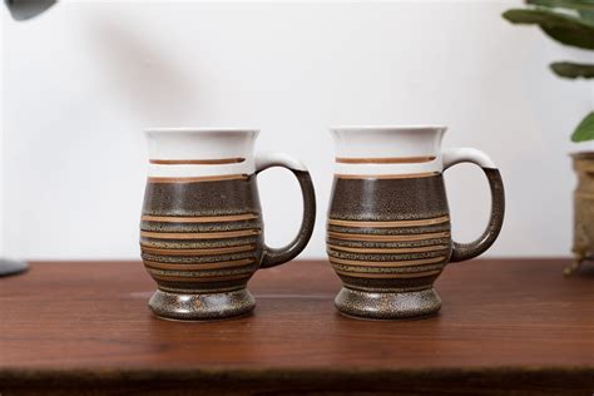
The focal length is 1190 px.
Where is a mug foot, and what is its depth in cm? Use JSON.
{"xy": [201, 305], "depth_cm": 84.2}
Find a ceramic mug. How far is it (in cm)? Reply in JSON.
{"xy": [397, 217], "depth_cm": 83.3}
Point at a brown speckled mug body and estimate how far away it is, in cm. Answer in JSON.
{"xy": [211, 226], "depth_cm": 83.3}
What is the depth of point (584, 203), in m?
1.008
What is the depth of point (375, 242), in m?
0.832
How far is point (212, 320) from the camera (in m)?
0.844
